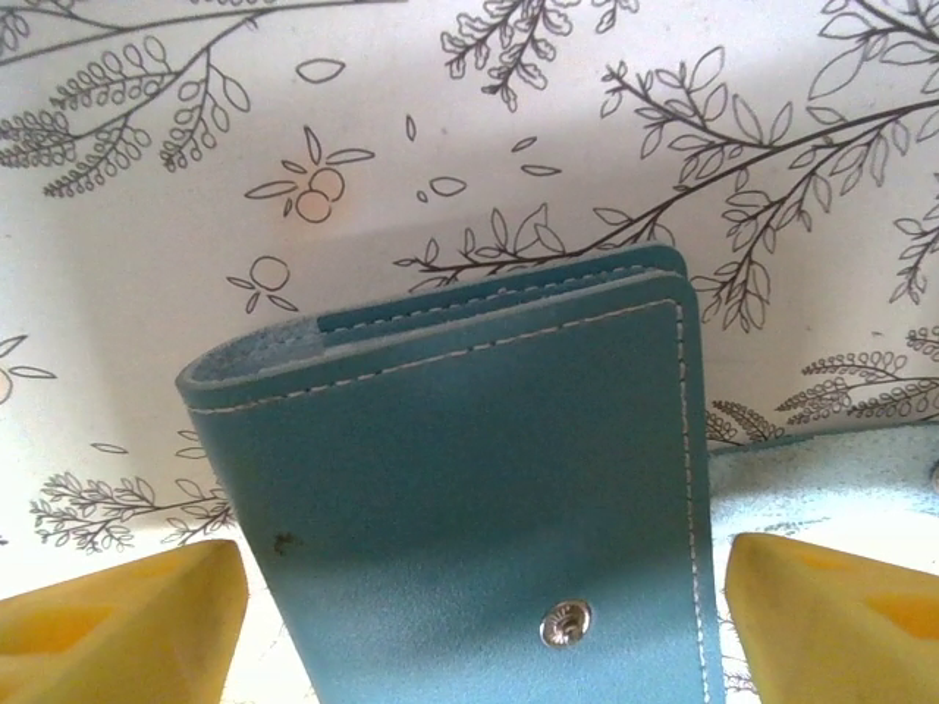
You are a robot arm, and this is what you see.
In the image seen by the wrist camera, must the arm shift upward or downward to aim at the card holder at pixel (461, 470)? Return JSON.
=> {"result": "up"}
Looking at the image, is the metal snap at pixel (565, 624) situated on the gripper's left or right? Return JSON.
=> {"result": "right"}
